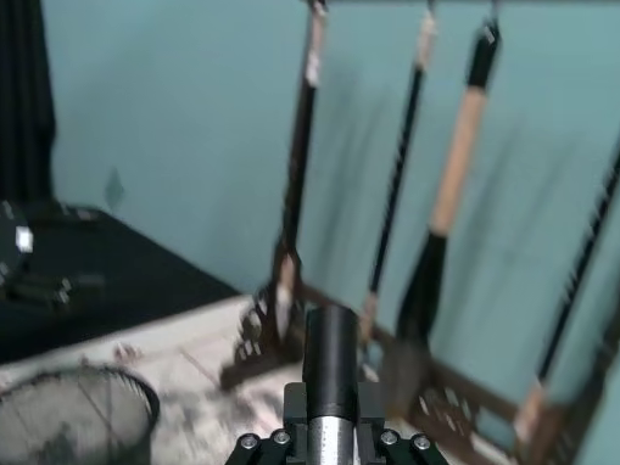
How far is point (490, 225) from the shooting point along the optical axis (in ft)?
1.330

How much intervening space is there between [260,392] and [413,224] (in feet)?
0.703

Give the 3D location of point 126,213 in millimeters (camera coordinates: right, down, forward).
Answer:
(-330, -34, 859)

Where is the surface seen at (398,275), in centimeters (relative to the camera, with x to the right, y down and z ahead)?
(8.7, 4.3, 47.0)

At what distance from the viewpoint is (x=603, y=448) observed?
37.4 cm

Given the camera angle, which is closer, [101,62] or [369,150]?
[369,150]

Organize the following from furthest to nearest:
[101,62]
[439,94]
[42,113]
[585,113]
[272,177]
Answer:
[42,113]
[101,62]
[272,177]
[439,94]
[585,113]

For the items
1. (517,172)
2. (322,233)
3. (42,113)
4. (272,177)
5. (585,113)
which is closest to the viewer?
(585,113)

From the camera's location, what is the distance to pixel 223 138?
62.9 cm

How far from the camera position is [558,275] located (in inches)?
14.79

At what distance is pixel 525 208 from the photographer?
1.259 feet

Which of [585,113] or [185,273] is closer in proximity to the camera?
[585,113]

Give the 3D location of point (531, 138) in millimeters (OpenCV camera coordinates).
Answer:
(171, -73, 371)

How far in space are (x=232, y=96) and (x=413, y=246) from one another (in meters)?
0.306

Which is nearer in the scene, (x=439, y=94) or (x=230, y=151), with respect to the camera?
(x=439, y=94)

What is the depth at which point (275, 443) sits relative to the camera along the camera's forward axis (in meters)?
0.139

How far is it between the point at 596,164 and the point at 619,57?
0.073 meters

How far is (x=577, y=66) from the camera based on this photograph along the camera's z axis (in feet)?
1.124

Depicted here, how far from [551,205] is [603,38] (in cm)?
12.0

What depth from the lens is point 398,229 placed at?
1.510 ft

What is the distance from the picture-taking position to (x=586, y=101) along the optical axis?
343mm

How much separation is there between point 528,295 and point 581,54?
0.187 meters

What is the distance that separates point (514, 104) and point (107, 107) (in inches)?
27.44
